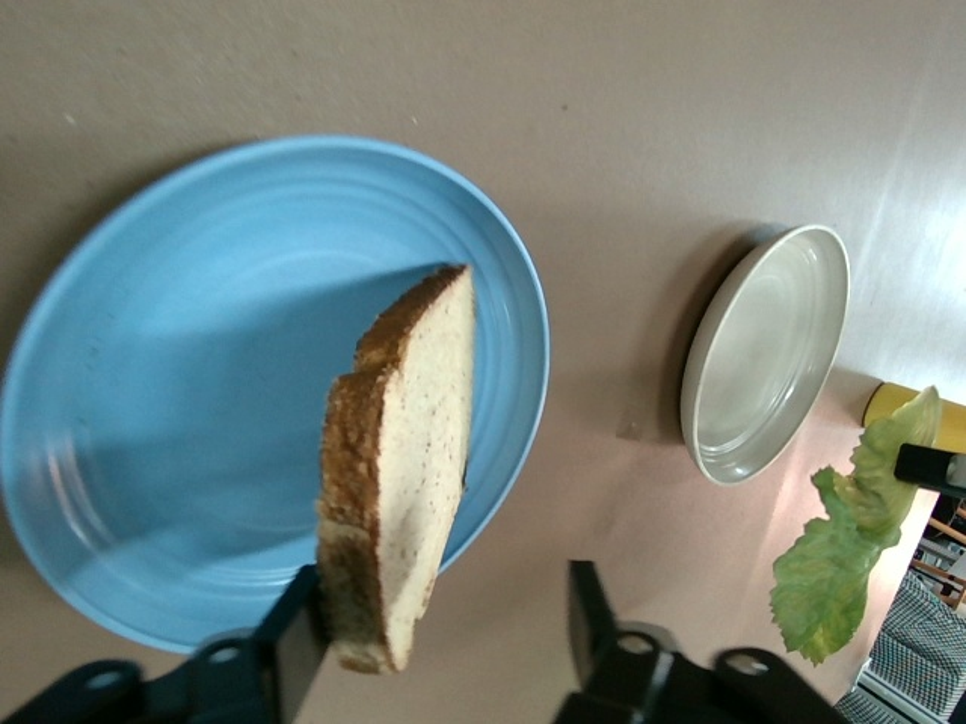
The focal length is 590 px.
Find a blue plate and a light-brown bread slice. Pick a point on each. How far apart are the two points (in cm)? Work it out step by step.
Blue plate: pixel (178, 353), depth ≈ 19.0 cm
Light-brown bread slice: pixel (397, 415), depth ≈ 14.4 cm
Gap across the image ≈ 8.0 cm
Depth gap = 19.0 - 14.4 = 4.6 cm
Total distance = sqrt(gap across the image^2 + depth gap^2) = sqrt(8.0^2 + 4.6^2) = 9.2 cm
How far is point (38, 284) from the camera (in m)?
0.168
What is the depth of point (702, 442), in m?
0.435
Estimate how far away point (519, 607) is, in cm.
37.3
